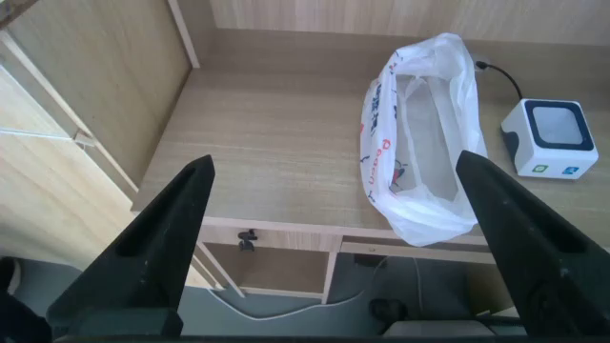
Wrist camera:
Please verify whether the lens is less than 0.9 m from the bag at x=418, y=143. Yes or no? yes
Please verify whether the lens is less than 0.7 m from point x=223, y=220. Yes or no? yes
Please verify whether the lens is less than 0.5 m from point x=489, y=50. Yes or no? no
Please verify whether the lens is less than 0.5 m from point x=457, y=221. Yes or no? yes
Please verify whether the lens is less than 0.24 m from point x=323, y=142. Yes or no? no
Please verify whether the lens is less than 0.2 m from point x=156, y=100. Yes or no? no
